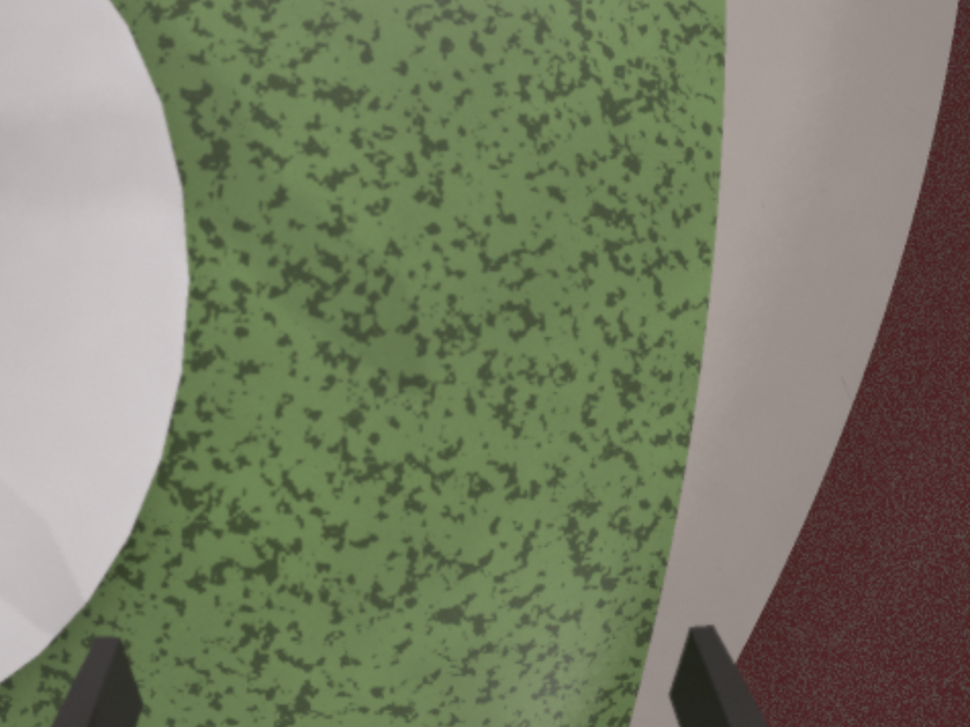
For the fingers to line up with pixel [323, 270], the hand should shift 1.7 cm to the left.
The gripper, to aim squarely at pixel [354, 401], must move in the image up.
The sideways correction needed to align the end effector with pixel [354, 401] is 1.1 cm to the left.
